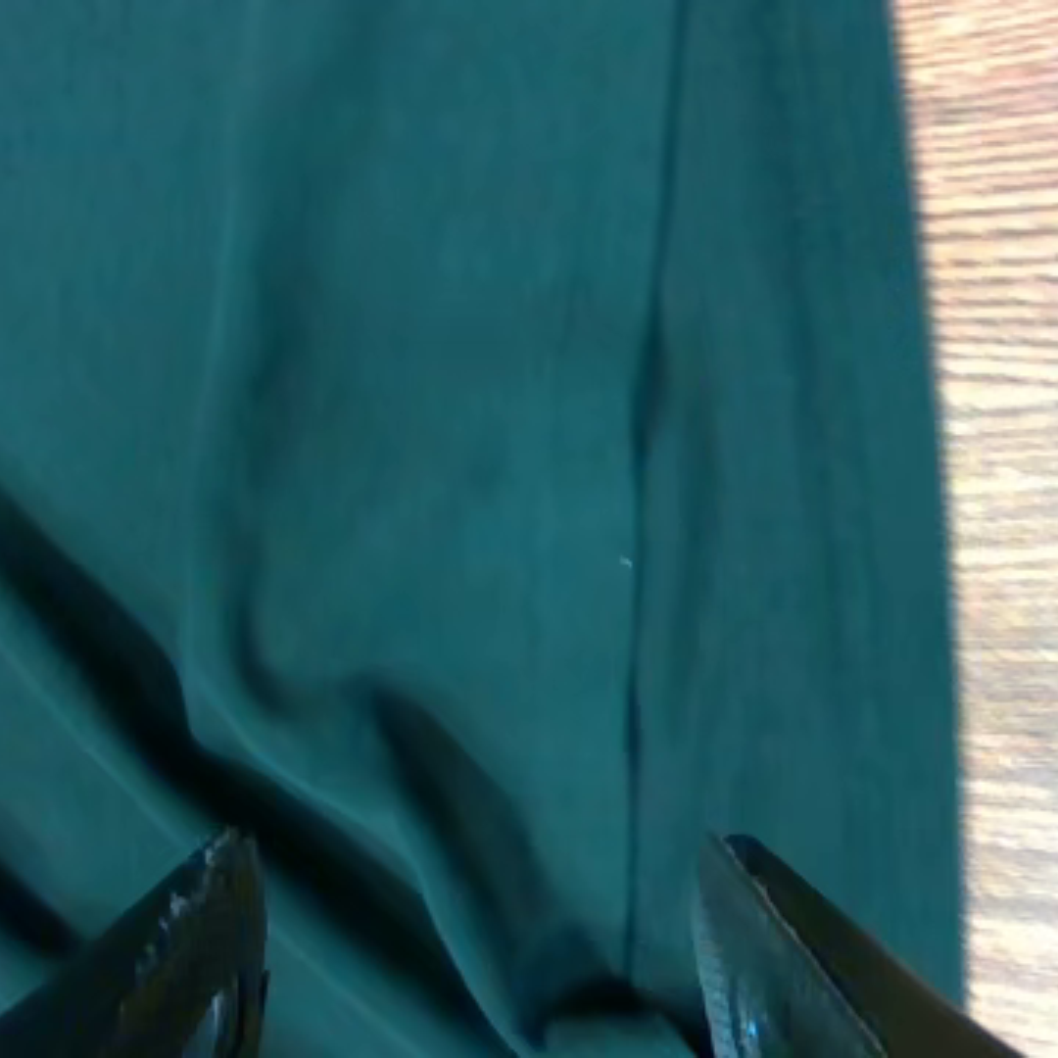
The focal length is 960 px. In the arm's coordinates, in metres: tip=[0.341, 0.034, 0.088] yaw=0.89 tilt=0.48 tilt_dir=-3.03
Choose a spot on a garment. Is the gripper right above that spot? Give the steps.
Garment: at (260, 401)
Spot straight below the gripper: (679, 657)
Offset right in the image ≈ -0.097 m
Offset up in the image ≈ 0.050 m
Image right, in the arm's axes = (cos(yaw), sin(yaw)) = (cos(0.89), sin(0.89)) = (0.629, 0.777)
Image up, in the arm's axes = (-sin(yaw), cos(yaw)) = (-0.777, 0.629)
Move = offset right * image right + offset up * image up = -0.097 * (0.629, 0.777) + 0.050 * (-0.777, 0.629) = (-0.100, -0.044) m
New position = tip + move = (0.341, 0.034) + (-0.100, -0.044) = (0.241, -0.010) m
Length of the move = sqrt((-0.100)^2 + (-0.044)^2) = 0.109 m
Lined up (within 0.02 m)? 0.109 >= 0.02, so no
